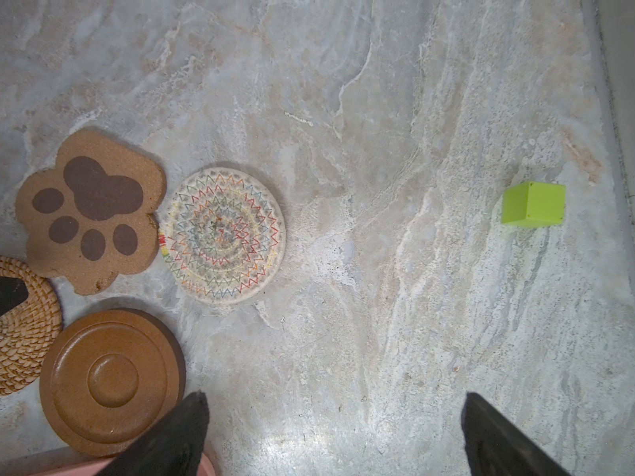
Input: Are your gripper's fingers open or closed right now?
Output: My gripper's fingers are open, with a wide gap between them.
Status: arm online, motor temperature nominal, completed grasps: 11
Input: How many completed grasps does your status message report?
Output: The status message reports 11 completed grasps.
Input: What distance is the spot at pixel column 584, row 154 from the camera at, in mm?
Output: around 241 millimeters
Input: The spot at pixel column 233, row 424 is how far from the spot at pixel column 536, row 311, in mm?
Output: around 287 millimeters
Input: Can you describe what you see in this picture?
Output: I see a grey marbled surface with a bright green cube on the right and, on the left, a paw-shaped cork mat, a round patterned coaster, a round brown wooden dish, a woven mat and part of something pink, with my gripper's dark fingers at the bottom.
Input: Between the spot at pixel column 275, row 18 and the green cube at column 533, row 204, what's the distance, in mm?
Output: around 270 millimeters
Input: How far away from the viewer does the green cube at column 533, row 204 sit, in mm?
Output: around 208 millimeters
